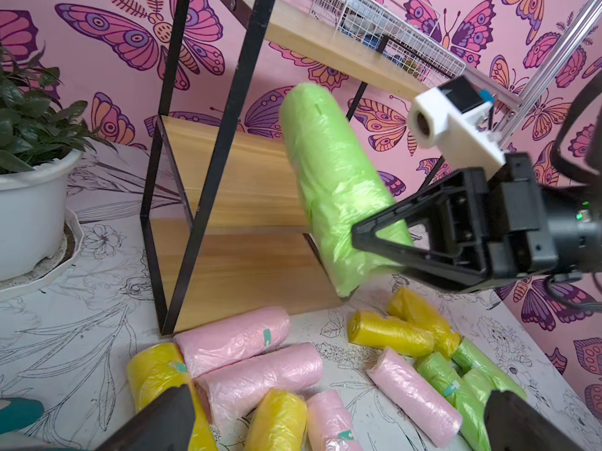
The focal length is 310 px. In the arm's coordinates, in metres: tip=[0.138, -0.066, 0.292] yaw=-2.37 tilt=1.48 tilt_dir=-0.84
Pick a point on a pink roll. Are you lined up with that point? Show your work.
Pink roll: at (394, 375)
Going straight down, the gripper lands: below the image
Error right in the image ≈ 0.205 m
Error up in the image ≈ 0.216 m
Image right, in the arm's axes = (cos(yaw), sin(yaw)) = (cos(-2.37), sin(-2.37)) = (-0.717, -0.697)
Image up, in the arm's axes = (-sin(yaw), cos(yaw)) = (0.697, -0.717)
Move = error right × image right + error up × image up = 0.205 × (-0.717, -0.697) + 0.216 × (0.697, -0.717) = (0.004, -0.298) m
Goal = tip + move = (0.138, -0.066) + (0.004, -0.298) = (0.142, -0.364) m
Distance to move = √(0.004² + (-0.298)²) = 0.298 m
Lined up (within 0.02 m)? 0.298 ≥ 0.02, so no
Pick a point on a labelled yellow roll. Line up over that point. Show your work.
Labelled yellow roll: at (372, 331)
Going straight down, the gripper lands: below the image
Error right in the image ≈ 0.175 m
Error up in the image ≈ 0.279 m
Image right, in the arm's axes = (cos(yaw), sin(yaw)) = (cos(-2.37), sin(-2.37)) = (-0.717, -0.697)
Image up, in the arm's axes = (-sin(yaw), cos(yaw)) = (0.697, -0.717)
Move = error right × image right + error up × image up = 0.175 × (-0.717, -0.697) + 0.279 × (0.697, -0.717) = (0.069, -0.322) m
Goal = tip + move = (0.138, -0.066) + (0.069, -0.322) = (0.207, -0.388) m
Distance to move = √(0.069² + (-0.322)²) = 0.329 m
Lined up before moving (within 0.02 m)? 0.329 ≥ 0.02, so no
